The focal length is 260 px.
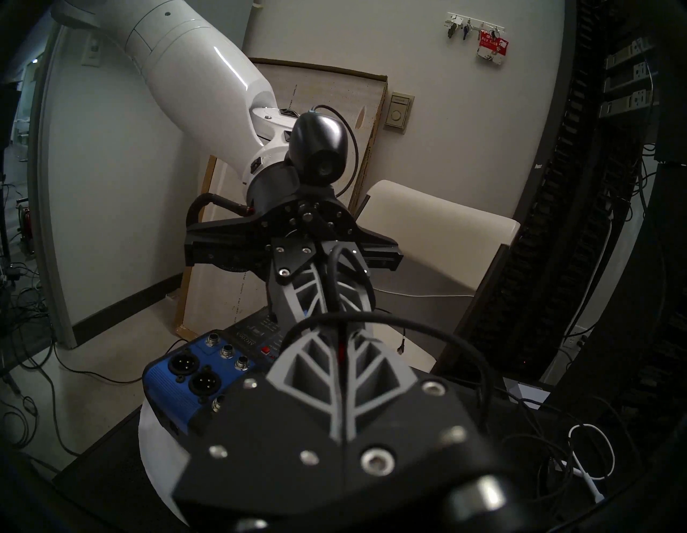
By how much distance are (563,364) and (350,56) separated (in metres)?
1.542

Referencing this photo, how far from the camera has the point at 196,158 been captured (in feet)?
4.021

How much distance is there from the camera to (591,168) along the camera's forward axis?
675 mm

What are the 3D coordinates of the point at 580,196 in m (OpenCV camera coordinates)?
(0.775, -0.202, 0.716)

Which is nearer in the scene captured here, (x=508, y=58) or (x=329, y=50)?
(x=508, y=58)

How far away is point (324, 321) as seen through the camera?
4.36 inches

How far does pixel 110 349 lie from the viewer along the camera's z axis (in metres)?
0.927

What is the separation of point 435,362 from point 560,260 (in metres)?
0.563

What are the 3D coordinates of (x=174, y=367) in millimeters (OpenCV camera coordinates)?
(-121, 80, 176)

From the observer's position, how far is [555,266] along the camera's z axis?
80.3 cm

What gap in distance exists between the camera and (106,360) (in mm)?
876

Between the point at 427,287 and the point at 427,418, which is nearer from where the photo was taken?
the point at 427,418

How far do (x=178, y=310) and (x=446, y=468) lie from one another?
1.343 meters

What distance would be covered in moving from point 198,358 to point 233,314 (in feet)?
3.195

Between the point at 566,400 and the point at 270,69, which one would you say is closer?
the point at 566,400

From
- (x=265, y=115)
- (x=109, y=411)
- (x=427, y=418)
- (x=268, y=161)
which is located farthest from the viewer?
(x=109, y=411)

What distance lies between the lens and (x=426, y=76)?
34.77 inches

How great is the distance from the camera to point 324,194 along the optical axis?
0.165m

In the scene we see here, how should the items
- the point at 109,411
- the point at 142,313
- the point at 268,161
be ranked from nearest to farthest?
the point at 268,161, the point at 109,411, the point at 142,313

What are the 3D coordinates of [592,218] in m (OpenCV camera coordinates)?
(0.847, -0.136, 0.732)

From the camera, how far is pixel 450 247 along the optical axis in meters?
0.731

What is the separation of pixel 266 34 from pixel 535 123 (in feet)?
3.720

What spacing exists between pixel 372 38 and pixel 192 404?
1210 millimetres
